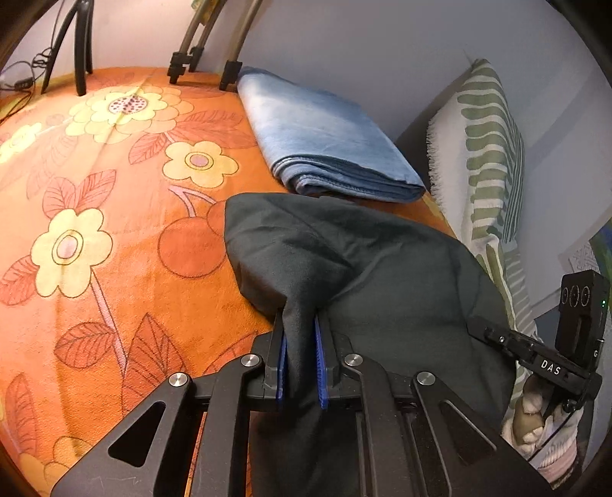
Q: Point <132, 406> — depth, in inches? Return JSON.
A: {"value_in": 2.9}
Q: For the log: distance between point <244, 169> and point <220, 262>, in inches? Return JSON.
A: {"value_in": 4.0}
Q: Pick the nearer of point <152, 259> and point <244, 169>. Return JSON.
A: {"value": "point <152, 259>"}
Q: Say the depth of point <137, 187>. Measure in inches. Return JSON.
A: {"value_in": 5.4}
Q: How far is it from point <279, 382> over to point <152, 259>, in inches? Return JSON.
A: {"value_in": 4.1}
